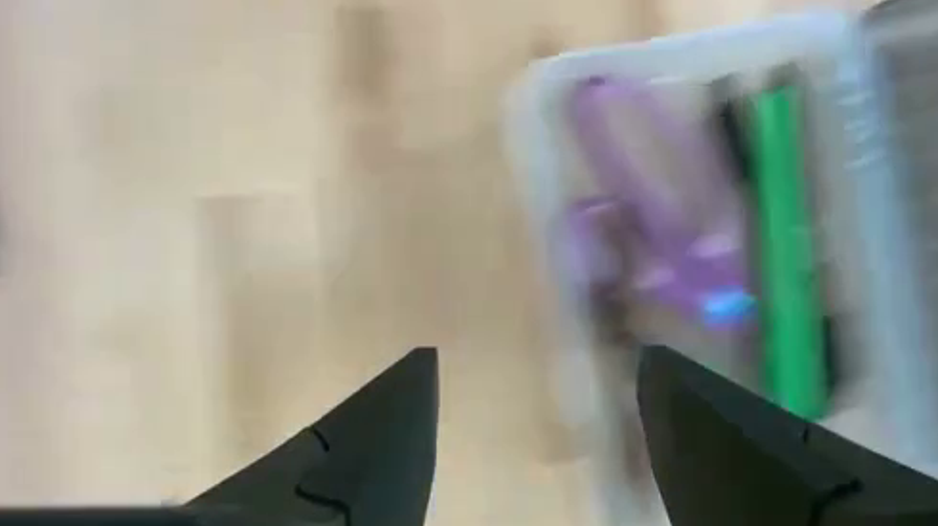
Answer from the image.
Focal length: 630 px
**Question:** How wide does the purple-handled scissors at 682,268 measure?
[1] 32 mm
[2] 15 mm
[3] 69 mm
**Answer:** 3

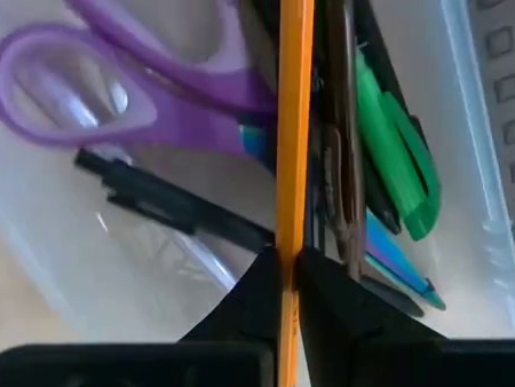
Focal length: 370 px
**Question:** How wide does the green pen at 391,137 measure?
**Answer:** 18 mm

